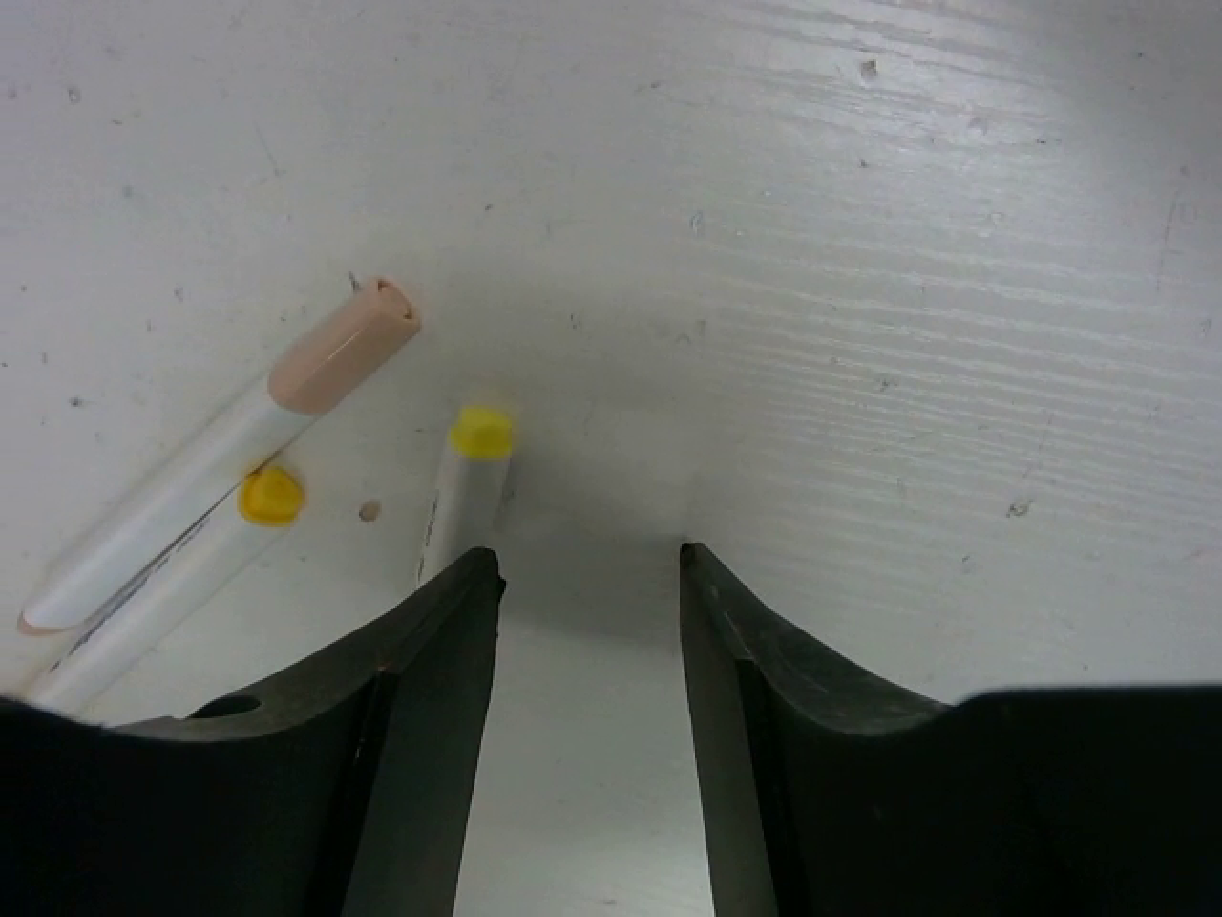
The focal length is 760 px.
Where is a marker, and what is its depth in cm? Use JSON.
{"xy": [337, 354], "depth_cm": 14.8}
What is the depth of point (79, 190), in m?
0.149
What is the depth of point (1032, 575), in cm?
14.2
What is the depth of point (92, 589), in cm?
17.5
